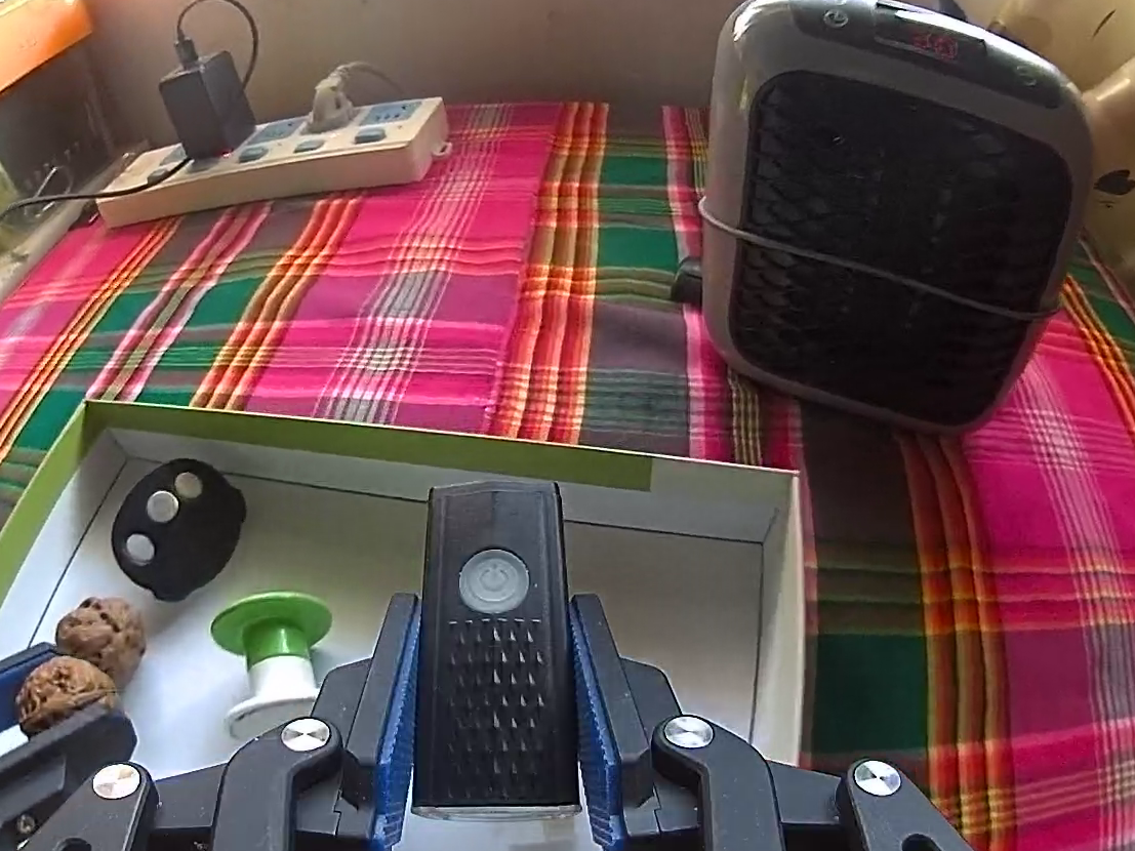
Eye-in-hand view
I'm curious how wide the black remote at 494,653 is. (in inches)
Approximately 1.0 in.
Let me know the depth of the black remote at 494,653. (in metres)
Close to 0.105 m.
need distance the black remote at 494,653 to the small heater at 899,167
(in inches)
Estimated: 5.9 in.
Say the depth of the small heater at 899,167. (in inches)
The depth is 4.8 in.
